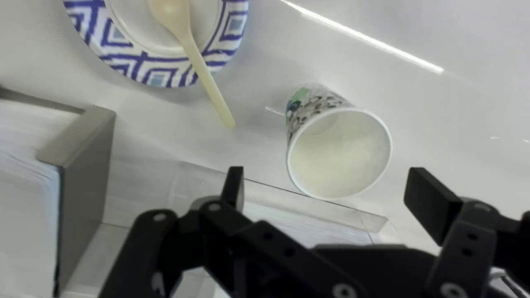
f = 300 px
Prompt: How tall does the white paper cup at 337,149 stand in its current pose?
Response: About 11cm.

